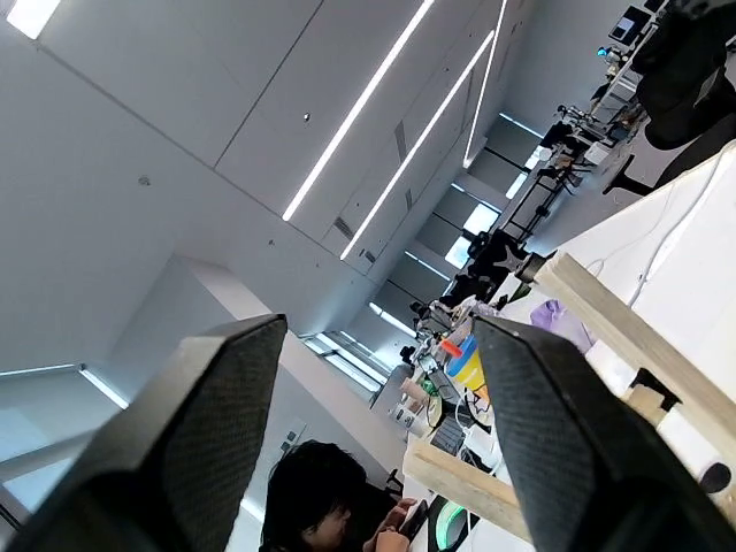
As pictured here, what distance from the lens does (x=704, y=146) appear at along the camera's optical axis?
4.906 ft

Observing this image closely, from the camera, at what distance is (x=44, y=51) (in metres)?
1.433

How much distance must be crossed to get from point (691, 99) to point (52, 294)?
3.543 m

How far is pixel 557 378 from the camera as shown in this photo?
0.203ft

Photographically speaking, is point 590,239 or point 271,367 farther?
point 590,239

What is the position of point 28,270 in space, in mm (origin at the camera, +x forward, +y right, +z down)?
(1896, -1904, -162)

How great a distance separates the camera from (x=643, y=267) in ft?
2.187

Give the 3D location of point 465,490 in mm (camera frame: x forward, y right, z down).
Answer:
(241, 62, 131)

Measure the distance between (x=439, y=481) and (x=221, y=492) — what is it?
0.217m

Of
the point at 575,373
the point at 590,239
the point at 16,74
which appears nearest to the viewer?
the point at 575,373

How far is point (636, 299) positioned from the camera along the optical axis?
615mm

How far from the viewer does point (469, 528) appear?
65.1cm

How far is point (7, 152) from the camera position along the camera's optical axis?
1538 mm

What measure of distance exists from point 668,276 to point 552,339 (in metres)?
0.665

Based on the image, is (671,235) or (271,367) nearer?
(271,367)

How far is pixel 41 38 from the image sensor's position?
1.409 metres

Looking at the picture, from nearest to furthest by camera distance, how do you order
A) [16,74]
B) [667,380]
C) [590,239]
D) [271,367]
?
1. [271,367]
2. [667,380]
3. [590,239]
4. [16,74]

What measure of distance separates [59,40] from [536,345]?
2272 mm

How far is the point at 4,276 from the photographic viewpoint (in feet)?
5.956

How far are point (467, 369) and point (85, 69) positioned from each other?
2181 mm

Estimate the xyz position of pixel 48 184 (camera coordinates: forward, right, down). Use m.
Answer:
(1.748, -1.649, -0.585)

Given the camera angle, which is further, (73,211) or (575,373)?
(73,211)

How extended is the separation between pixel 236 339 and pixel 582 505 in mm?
67
